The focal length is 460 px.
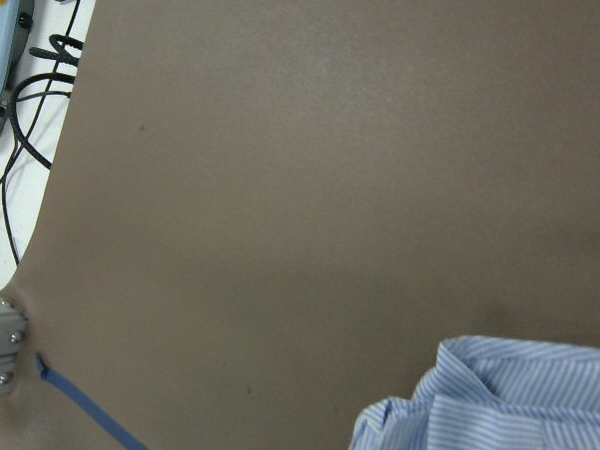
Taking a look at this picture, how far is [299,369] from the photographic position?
9.23 inches

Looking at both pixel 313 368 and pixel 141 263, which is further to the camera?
pixel 141 263

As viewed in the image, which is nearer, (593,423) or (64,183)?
(593,423)

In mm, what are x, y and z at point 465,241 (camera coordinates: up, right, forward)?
(-7, 72, 201)

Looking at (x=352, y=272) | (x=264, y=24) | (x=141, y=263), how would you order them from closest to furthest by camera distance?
(x=352, y=272)
(x=264, y=24)
(x=141, y=263)

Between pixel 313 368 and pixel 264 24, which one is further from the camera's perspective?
pixel 264 24

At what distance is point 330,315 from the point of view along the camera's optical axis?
228 millimetres

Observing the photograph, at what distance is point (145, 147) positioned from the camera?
0.30 meters

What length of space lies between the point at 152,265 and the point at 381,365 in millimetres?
155

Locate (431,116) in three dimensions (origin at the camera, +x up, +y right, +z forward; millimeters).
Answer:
(50, 61, 212)

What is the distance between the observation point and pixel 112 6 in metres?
0.32

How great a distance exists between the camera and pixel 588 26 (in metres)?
0.18

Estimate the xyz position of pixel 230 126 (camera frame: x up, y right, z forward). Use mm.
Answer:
(57, -40, 266)

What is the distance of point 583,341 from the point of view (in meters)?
0.18

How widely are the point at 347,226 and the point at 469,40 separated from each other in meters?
0.10

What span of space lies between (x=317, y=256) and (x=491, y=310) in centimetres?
8.5

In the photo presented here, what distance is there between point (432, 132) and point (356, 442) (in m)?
0.15

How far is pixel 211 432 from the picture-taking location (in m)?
0.26

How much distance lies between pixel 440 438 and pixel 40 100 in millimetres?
532

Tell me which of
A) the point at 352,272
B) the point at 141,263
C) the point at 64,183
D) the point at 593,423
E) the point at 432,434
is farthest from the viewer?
the point at 64,183

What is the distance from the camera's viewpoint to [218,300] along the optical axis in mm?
262

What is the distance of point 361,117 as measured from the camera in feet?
0.75

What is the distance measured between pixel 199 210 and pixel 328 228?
85 millimetres
